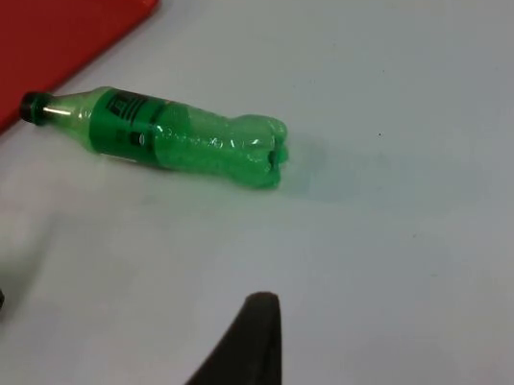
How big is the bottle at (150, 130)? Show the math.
Physical size ≈ 23.8 cm
Endpoints: (20, 106), (286, 156)
Apparent size = sqrt((286 - 20)^2 + (156 - 106)^2) = 271 px
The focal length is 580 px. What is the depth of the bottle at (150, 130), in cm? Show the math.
Depth = focal length * physical size / apparent size = 580 * 23.8 / 271 = 50.9 cm
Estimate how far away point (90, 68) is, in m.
0.605
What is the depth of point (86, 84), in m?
0.589
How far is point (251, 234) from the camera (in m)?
0.463
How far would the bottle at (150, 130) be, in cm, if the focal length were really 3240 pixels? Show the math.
Depth = focal length * physical size / apparent size = 3240 * 23.8 / 271 = 284.5 cm
